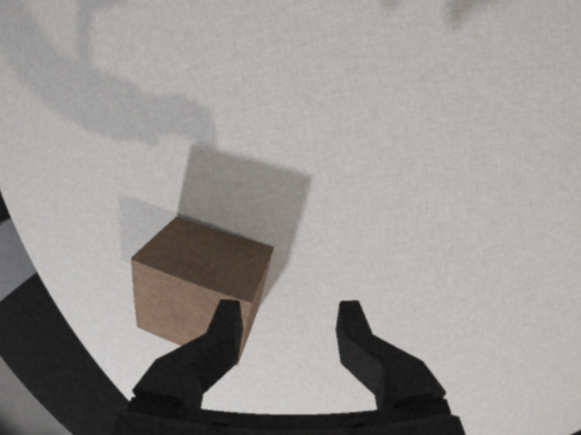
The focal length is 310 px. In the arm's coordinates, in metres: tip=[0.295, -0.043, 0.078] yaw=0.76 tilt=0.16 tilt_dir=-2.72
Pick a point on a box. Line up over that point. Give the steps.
Box: at (196, 280)
Going straight down, the gripper lands at: (317, 190)
Offset right in the picture ≈ -0.075 m
Offset up in the picture ≈ -0.044 m
Picture right, in the arm's axes = (cos(yaw), sin(yaw)) = (cos(0.76), sin(0.76)) = (0.725, 0.689)
Picture up, in the arm's axes = (-sin(yaw), cos(yaw)) = (-0.689, 0.725)
Move = offset right * picture right + offset up * picture up = -0.075 * (0.725, 0.689) + (-0.044) * (-0.689, 0.725) = (-0.024, -0.084) m
Target = tip + move = (0.295, -0.043) + (-0.024, -0.084) = (0.271, -0.127) m
Length of the move = sqrt((-0.024)^2 + (-0.084)^2) = 0.087 m
Lined up before the move (within 0.02 m)? 0.087 >= 0.02, so no
